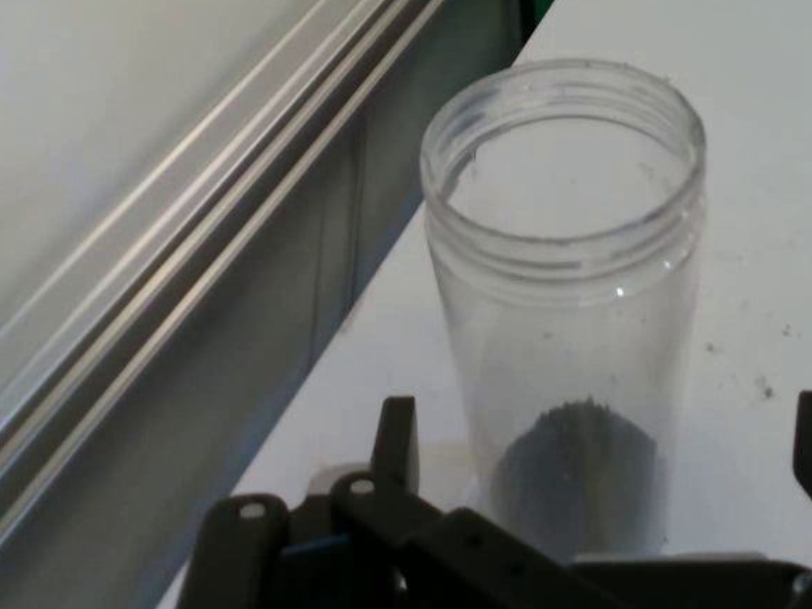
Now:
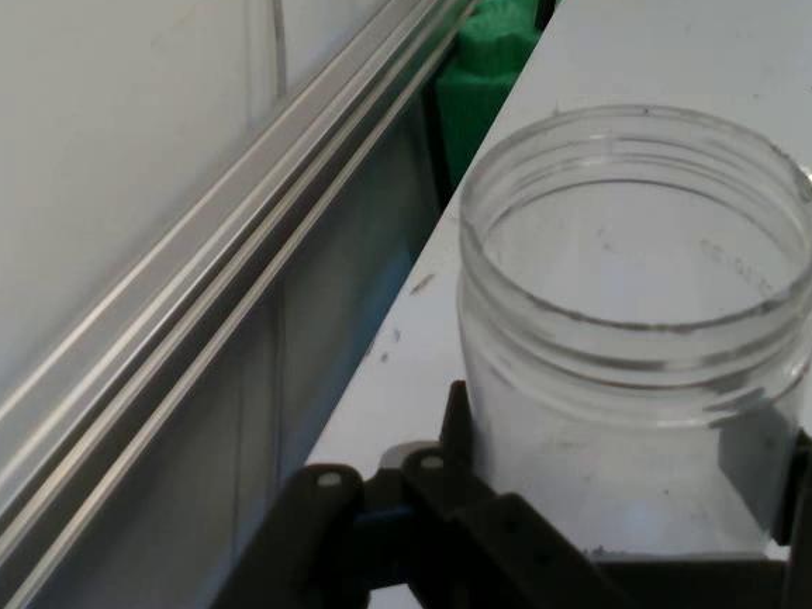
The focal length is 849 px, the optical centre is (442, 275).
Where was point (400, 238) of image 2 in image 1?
[481, 74]
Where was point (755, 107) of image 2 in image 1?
out of view
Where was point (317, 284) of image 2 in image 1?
[397, 115]
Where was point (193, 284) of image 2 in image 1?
[284, 108]
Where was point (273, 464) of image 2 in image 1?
[349, 279]
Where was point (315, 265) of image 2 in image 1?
[396, 96]
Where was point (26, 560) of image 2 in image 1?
[142, 332]
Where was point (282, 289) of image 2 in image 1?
[364, 117]
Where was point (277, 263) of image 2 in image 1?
[360, 93]
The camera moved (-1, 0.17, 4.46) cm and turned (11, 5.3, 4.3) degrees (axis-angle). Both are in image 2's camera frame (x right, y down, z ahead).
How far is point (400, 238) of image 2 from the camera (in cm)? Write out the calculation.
Same point in image 1: (481, 74)
Lens distortion: small
Corrected for the turn = (481, 74) rotated by (-11, -5.3, -4.3) degrees = (393, 241)
Shift in x = 393 - 400 = -7 px, too small to triangulate
Depth ≈ 97.3 cm
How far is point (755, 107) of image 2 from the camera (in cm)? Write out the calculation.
Same point in image 1: out of view, so can't triangulate
Depth ≈ 52.6 cm
